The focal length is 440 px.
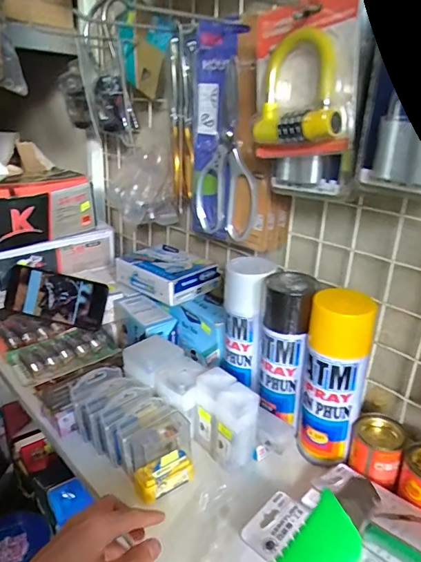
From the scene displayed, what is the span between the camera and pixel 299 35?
39.2 cm

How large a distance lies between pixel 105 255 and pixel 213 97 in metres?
0.391

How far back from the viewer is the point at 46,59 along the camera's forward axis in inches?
36.09

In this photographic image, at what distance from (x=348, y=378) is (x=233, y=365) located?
166mm

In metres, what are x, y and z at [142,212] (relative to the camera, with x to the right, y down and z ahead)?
(-0.106, -0.107, 0.694)

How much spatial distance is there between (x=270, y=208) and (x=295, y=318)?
141mm

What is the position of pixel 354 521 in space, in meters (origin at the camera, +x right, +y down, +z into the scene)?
(0.076, 0.126, 0.233)

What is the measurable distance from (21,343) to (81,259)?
0.197 metres

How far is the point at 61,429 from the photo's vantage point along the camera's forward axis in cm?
56.1

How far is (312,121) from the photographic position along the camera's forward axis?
1.236 feet

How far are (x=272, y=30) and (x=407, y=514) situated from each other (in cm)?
47.2

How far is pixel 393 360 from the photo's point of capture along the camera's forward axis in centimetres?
56.2

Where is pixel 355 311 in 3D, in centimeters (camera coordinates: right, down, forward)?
(14.7, 3.0, 45.0)

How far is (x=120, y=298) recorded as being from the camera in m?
0.726

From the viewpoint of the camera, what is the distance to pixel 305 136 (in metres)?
0.391

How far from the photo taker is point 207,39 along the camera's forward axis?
0.545m

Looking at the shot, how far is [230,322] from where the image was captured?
562 mm

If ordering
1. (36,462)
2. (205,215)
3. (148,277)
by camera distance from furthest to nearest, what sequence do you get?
(36,462), (148,277), (205,215)

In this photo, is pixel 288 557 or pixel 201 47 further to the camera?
pixel 201 47

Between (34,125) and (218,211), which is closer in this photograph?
(218,211)

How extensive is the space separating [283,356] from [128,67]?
564 mm

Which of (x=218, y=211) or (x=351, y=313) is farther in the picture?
(x=218, y=211)

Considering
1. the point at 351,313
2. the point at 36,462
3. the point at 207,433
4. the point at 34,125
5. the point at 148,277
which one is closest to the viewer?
the point at 351,313
